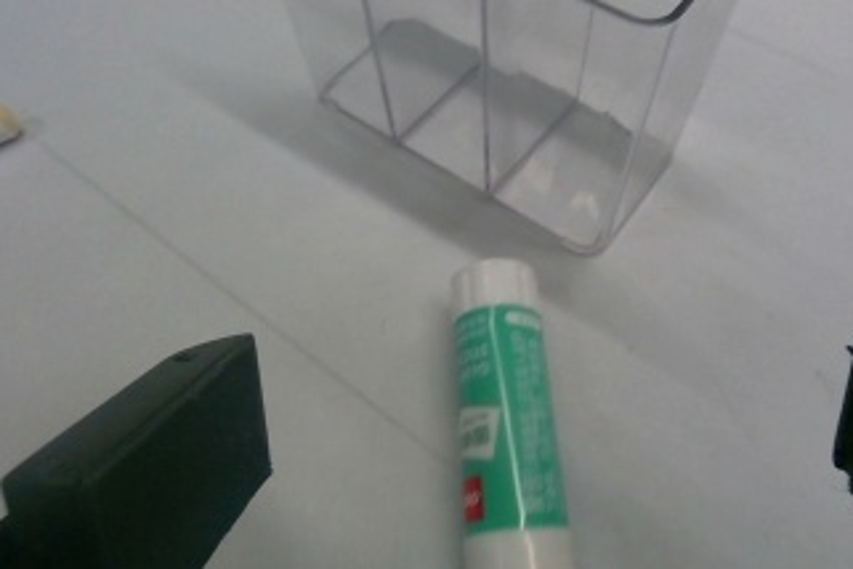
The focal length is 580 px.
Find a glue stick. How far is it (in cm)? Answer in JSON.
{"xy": [506, 440], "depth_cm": 13.8}
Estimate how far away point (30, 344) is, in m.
0.175
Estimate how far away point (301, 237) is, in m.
0.192
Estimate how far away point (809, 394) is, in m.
0.168
